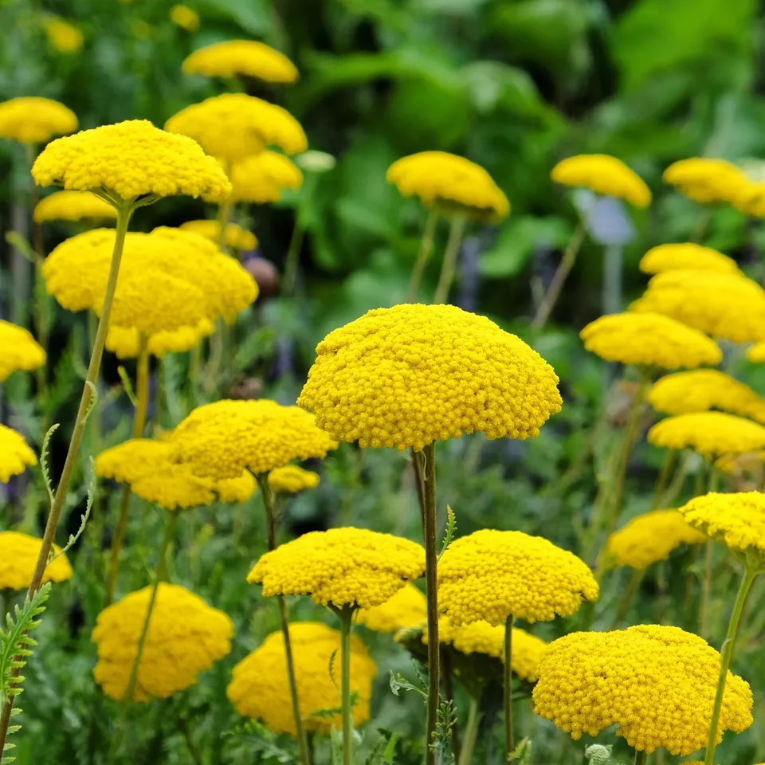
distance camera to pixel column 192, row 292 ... 845 mm
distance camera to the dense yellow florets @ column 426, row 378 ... 638 mm
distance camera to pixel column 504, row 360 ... 654 mm
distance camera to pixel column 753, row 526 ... 633 mm
